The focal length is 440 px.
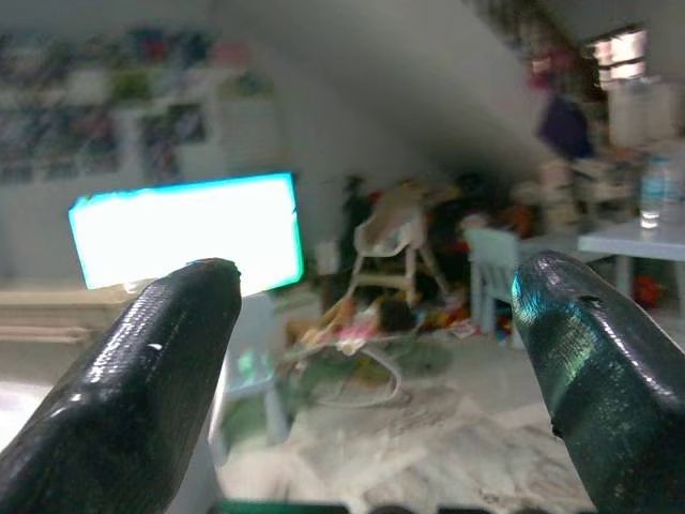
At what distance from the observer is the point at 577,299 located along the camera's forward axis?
0.078 metres

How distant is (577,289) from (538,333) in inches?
0.43

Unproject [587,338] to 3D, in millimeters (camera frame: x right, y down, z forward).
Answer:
(40, 14, 72)

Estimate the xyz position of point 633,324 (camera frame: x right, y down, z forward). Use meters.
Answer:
(0.046, 0.011, 0.070)

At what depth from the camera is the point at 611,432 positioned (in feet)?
0.218

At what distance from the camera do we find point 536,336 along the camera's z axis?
0.278ft

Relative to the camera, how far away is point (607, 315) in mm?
72

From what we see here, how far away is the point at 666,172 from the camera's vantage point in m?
1.150

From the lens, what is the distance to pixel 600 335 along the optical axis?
0.231 ft

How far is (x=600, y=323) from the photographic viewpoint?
0.235ft

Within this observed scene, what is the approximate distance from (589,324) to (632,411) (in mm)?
15

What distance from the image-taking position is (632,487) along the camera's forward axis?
0.064m

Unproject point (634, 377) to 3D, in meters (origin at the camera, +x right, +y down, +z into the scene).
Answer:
(0.042, 0.017, 0.063)

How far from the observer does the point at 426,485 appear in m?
1.162

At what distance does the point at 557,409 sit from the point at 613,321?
2.0 centimetres

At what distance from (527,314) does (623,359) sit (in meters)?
0.025
